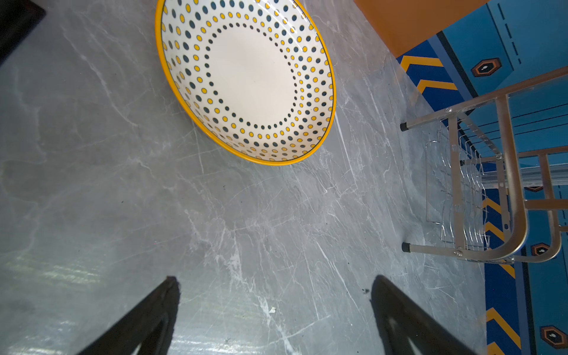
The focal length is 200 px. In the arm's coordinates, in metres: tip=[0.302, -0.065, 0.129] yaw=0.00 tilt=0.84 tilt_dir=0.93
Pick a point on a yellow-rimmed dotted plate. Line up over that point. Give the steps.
Yellow-rimmed dotted plate: pixel (243, 52)
Where the gripper would land: (211, 249)
Gap right in the image ≈ 0.021 m
Gap up in the image ≈ 0.197 m
Image right, in the arm's axes = (cos(yaw), sin(yaw)) = (cos(0.00), sin(0.00)) = (1.000, 0.000)
Image up, in the arm's axes = (-sin(yaw), cos(yaw)) = (0.000, 1.000)
Move = gap right · image right + gap up · image up = 0.021 · (1.000, 0.000) + 0.197 · (0.000, 1.000) = (0.021, 0.197) m
New position = tip + move = (0.302, -0.065) + (0.021, 0.197) = (0.323, 0.132) m
Distance to move = √(0.021² + 0.197²) = 0.198 m
Lined up before the move (within 0.02 m)? 0.198 ≥ 0.02, so no
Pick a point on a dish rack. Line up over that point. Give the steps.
Dish rack: pixel (456, 174)
Where the gripper would land: (211, 249)
Gap right in the image ≈ 0.376 m
Gap up in the image ≈ 0.088 m
Image right, in the arm's axes = (cos(yaw), sin(yaw)) = (cos(0.00), sin(0.00)) = (1.000, 0.000)
Image up, in the arm's axes = (-sin(yaw), cos(yaw)) = (0.000, 1.000)
Move = gap right · image right + gap up · image up = 0.376 · (1.000, 0.000) + 0.088 · (0.000, 1.000) = (0.376, 0.088) m
New position = tip + move = (0.302, -0.065) + (0.376, 0.088) = (0.678, 0.023) m
Distance to move = √(0.376² + 0.088²) = 0.386 m
Lined up before the move (within 0.02 m)? 0.386 ≥ 0.02, so no
